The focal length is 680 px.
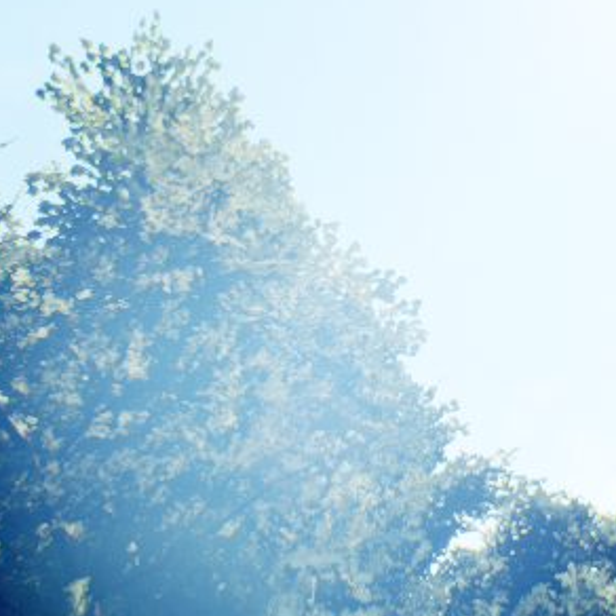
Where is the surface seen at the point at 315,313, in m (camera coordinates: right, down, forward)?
(0.46, 0.22, 24.19)

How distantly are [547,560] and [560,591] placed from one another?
180 inches

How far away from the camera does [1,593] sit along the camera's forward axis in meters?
18.2

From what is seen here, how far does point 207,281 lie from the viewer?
90.9 feet

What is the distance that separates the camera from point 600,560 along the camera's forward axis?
58.6 m

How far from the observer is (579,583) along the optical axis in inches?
1998

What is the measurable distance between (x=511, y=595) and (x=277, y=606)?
145 feet

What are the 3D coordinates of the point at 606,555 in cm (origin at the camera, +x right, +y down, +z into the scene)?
(2686, 2219, 5686)

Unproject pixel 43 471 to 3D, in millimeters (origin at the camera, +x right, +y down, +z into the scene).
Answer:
(-4499, 2885, 12576)

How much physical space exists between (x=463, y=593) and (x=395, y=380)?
18657mm

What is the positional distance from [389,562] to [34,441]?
15.4 metres

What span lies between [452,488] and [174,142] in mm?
32664

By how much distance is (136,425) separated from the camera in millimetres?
14611

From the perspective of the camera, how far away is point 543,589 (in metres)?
50.0

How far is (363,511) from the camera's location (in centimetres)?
1505

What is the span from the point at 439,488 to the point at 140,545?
28.6 metres

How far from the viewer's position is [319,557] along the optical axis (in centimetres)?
1588

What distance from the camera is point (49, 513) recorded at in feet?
44.0
